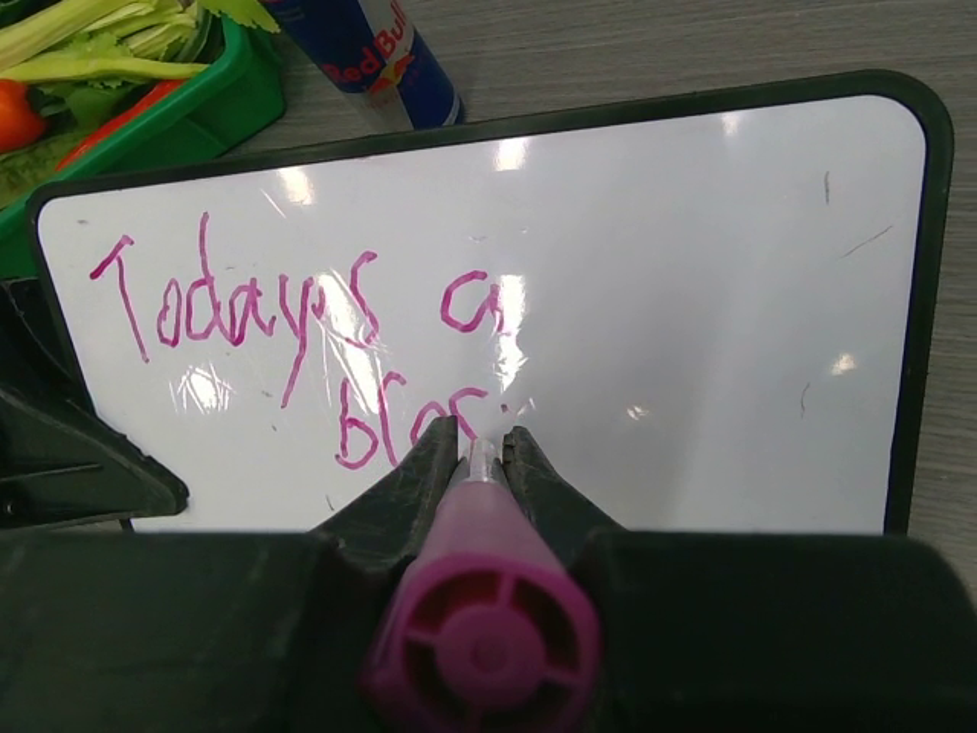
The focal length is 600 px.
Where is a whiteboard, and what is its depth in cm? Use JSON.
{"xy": [673, 297], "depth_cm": 16.9}
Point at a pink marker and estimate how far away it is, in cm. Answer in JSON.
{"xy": [486, 645], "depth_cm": 5.0}
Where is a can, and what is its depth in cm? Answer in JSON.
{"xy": [364, 45], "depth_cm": 28.0}
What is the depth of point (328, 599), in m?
0.04
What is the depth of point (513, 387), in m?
0.19
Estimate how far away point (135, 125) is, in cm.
38.3
